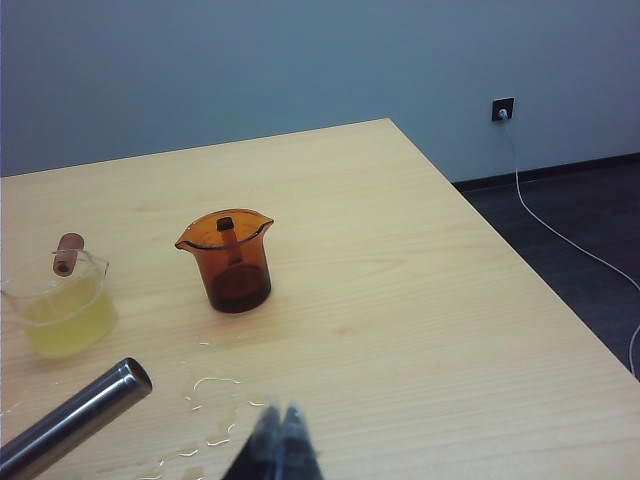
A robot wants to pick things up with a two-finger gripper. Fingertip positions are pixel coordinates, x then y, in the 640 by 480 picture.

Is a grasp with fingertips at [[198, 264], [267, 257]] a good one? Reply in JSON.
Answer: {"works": false, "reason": "too_narrow"}

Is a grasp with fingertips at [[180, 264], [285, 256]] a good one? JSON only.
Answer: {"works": true}

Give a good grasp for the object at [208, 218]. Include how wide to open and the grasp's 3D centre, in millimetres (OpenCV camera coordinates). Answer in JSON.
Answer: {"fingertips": [[171, 276], [289, 246]], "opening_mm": 90, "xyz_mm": [-71, 17, 346]}

